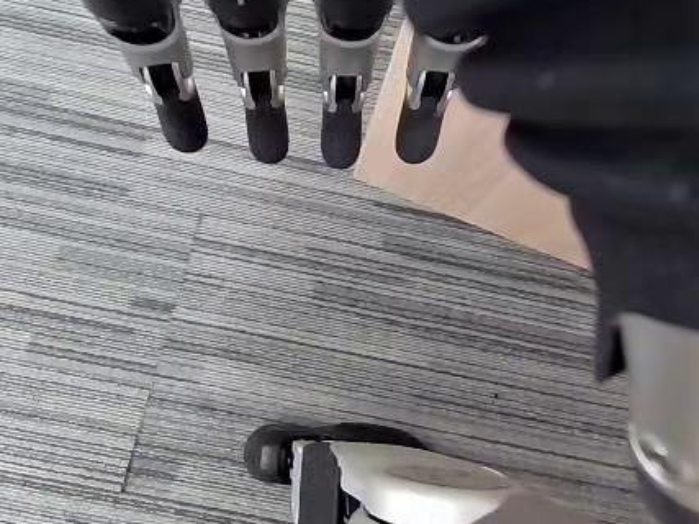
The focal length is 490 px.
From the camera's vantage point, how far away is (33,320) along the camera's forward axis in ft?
1.729

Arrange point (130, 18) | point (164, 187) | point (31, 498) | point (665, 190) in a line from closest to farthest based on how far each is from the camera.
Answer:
point (665, 190) → point (130, 18) → point (31, 498) → point (164, 187)

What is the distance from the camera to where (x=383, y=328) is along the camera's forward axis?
0.572 metres

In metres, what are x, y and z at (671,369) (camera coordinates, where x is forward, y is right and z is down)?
(0.069, 0.043, 0.014)

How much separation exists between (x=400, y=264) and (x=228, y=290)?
8.03 inches

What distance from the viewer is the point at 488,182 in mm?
459

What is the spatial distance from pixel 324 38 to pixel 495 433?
521mm

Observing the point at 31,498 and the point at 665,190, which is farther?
the point at 31,498

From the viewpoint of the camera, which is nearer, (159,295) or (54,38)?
(159,295)

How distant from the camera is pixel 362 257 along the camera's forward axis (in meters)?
0.590

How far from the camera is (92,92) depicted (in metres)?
0.603

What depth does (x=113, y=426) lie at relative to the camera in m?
0.513

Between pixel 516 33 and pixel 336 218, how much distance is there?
54.9 centimetres

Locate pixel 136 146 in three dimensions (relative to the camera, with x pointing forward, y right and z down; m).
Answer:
(0.592, -0.262, -0.143)

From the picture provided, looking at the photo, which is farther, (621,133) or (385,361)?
(385,361)

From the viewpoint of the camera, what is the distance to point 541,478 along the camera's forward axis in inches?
21.75

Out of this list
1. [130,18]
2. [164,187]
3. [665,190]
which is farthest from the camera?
[164,187]

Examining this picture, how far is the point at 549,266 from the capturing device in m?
0.614

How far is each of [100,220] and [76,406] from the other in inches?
8.11

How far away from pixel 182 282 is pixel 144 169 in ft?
0.493

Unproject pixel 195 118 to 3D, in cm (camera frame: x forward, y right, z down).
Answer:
(15.2, -4.8, -4.5)

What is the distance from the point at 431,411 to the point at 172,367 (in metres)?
0.286

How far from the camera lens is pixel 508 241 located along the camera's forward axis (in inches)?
24.25
